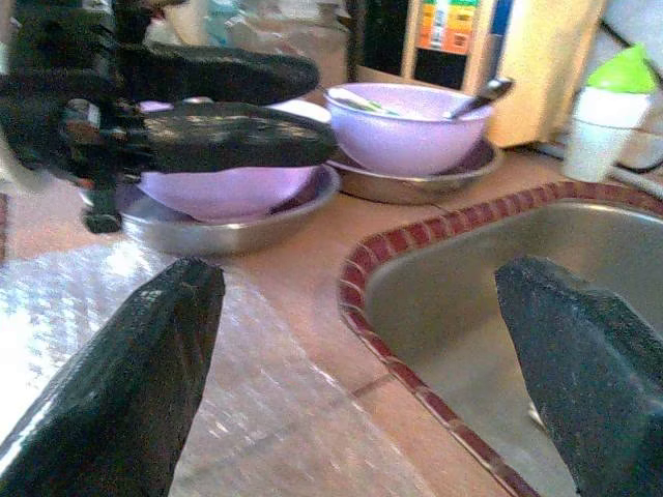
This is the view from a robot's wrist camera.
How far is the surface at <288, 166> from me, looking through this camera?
6.6 in.
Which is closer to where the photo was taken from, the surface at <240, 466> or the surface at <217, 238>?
The surface at <240, 466>.
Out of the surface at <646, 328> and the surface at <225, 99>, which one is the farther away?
The surface at <225, 99>.
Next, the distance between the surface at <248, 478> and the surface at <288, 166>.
4.5 in.
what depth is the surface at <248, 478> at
5.4 in.
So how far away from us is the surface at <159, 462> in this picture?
2.6 in.
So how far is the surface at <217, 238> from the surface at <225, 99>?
3.1 in.
